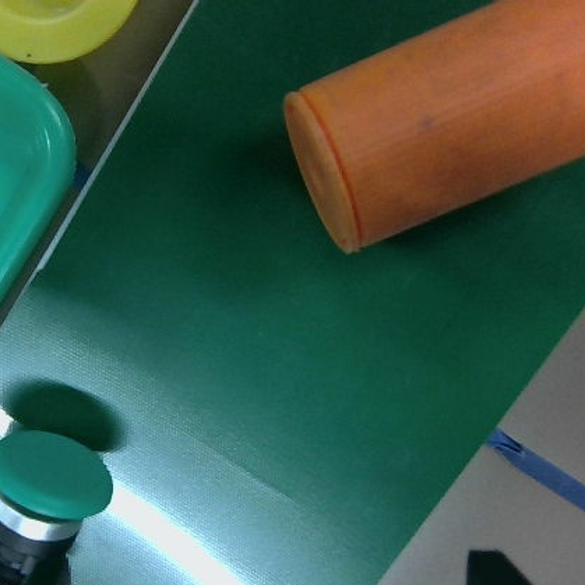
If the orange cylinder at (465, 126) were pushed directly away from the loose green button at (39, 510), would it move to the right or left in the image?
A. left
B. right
B
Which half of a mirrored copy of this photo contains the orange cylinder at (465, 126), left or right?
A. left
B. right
A
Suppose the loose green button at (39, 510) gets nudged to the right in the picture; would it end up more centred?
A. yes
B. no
A
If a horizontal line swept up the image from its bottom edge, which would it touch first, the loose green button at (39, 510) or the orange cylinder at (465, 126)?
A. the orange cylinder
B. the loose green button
B
